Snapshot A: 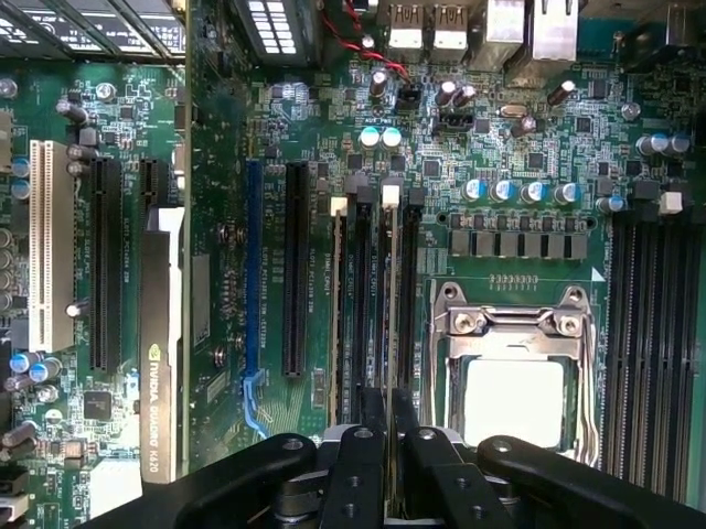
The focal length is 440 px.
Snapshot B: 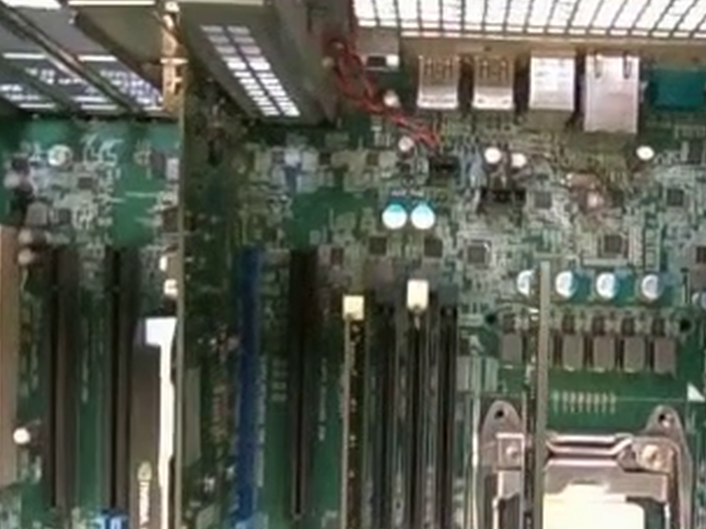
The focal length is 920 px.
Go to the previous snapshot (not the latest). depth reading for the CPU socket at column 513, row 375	18.6 cm.
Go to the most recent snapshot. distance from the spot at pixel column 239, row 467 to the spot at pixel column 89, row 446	5.5 cm.
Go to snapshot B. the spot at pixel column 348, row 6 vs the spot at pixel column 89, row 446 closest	The spot at pixel column 348, row 6.
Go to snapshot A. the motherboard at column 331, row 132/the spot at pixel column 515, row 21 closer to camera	The spot at pixel column 515, row 21.
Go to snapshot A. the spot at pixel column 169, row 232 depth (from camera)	12.0 cm.
